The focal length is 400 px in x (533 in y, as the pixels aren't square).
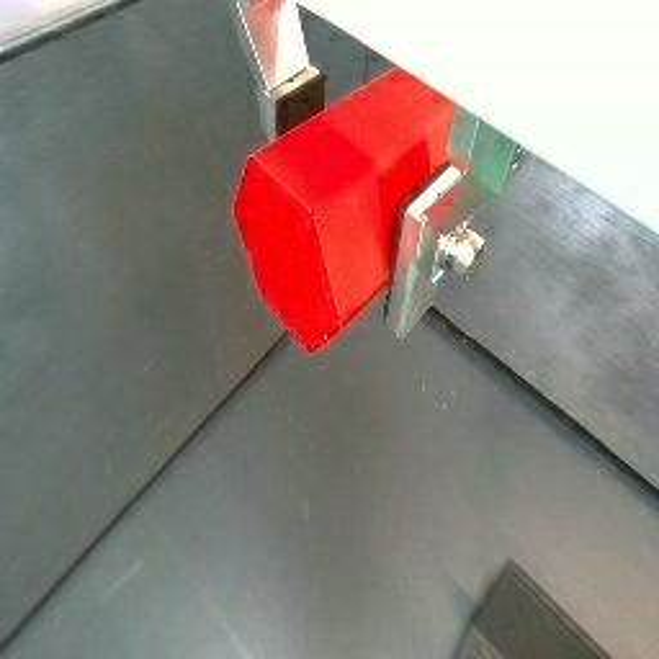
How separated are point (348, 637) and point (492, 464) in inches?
5.65

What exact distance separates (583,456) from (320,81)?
30.1 cm

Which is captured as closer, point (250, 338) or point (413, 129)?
point (413, 129)

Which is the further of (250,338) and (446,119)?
(250,338)

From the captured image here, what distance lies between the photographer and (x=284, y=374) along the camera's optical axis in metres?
0.335

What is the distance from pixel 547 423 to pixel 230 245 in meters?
0.275

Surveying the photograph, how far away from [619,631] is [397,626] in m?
0.144

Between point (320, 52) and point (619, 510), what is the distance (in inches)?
14.38

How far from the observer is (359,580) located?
0.266 metres

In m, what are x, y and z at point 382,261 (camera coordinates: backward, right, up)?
(-0.125, 0.019, 0.016)

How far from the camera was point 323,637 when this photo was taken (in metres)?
0.250

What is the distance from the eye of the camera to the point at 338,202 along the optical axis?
109mm

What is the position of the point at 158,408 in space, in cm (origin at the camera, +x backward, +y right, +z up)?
(-28.4, -11.6, -4.0)

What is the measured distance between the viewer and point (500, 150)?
0.096m

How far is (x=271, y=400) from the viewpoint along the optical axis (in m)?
0.324

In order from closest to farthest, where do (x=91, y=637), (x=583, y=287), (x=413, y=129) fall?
(x=413, y=129), (x=91, y=637), (x=583, y=287)

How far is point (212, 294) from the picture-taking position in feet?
1.000

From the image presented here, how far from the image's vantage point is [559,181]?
318mm

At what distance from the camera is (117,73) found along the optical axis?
0.862 ft

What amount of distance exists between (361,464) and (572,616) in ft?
0.508

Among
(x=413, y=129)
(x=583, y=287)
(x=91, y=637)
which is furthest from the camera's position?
(x=583, y=287)

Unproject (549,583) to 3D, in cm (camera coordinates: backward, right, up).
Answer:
(-27.0, 15.4, -12.7)

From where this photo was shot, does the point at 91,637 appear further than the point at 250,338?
No
